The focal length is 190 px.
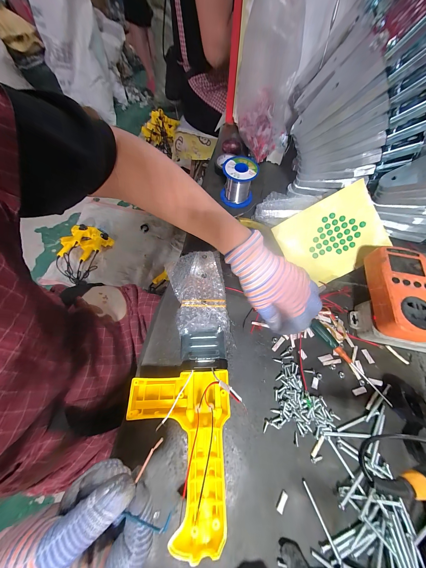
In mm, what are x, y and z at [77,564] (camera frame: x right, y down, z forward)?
(-92, 191, 127)

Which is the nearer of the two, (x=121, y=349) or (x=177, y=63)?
(x=121, y=349)

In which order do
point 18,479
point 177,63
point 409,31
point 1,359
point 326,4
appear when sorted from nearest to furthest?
point 1,359 → point 409,31 → point 18,479 → point 326,4 → point 177,63

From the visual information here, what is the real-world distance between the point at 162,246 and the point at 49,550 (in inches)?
47.76

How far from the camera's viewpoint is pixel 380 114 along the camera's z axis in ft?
0.82

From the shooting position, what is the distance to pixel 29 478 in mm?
244

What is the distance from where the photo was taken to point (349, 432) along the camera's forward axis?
9.21 inches

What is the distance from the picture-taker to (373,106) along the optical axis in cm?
24.4

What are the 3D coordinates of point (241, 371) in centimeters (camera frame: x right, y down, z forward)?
(4.1, 12.3, 26.2)

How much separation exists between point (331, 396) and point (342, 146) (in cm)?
37.4

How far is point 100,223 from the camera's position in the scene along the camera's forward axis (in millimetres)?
1350

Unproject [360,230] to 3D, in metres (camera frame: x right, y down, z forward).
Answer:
(0.246, -0.090, 0.310)

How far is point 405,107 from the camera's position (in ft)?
0.78

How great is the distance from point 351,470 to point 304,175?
0.45 meters

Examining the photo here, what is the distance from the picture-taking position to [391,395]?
9.71 inches

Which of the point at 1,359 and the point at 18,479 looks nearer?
the point at 1,359

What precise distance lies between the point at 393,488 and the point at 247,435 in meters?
0.14

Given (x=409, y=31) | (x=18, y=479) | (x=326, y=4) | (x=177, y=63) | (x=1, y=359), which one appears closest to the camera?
(x=1, y=359)

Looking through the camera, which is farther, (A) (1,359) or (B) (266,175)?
(B) (266,175)

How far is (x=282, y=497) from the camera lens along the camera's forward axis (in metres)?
0.21

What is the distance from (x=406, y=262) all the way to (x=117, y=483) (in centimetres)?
40.8

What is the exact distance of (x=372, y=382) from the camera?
10.13 inches

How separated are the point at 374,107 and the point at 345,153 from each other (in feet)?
0.20
